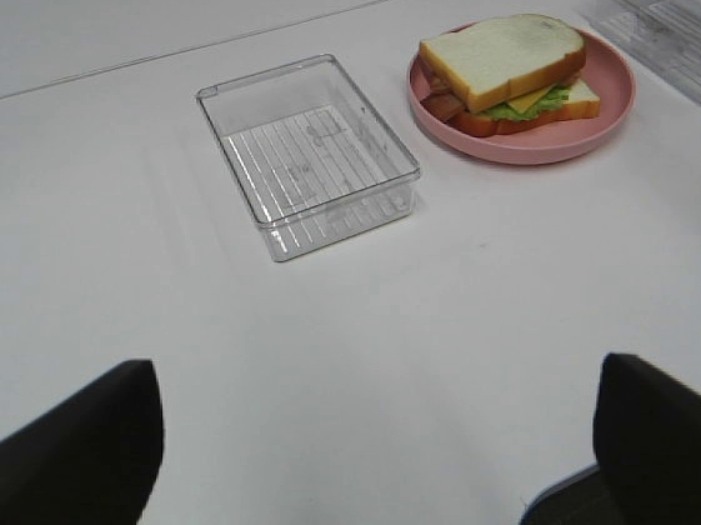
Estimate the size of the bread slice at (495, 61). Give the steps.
Real size: about 13.7 cm
Edges: (441, 79), (579, 34)
Apparent size = sqrt((579 - 441)^2 + (79 - 34)^2) = 145 px
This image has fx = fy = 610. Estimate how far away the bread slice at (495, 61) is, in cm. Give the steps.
Depth = focal length * real size / apparent size = 610 * 13.7 / 145 = 57.6 cm
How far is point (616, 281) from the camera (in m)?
0.452
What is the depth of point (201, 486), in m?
0.364
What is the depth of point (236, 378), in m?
0.412
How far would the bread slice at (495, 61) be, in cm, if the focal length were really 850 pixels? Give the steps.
Depth = focal length * real size / apparent size = 850 * 13.7 / 145 = 80.3 cm
